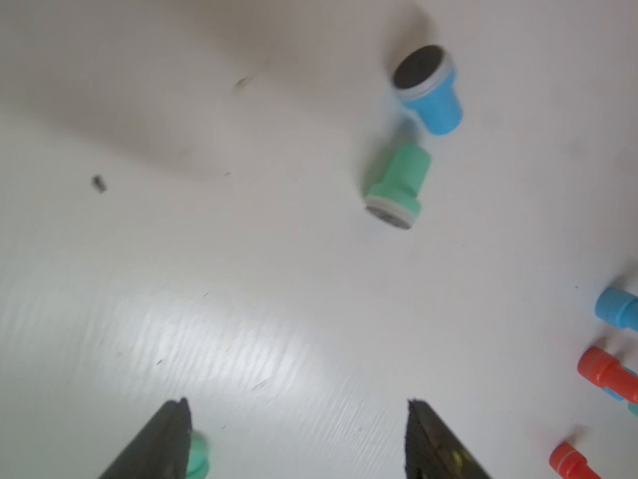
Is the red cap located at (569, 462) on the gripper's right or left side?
right

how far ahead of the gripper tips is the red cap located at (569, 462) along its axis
0.121 meters

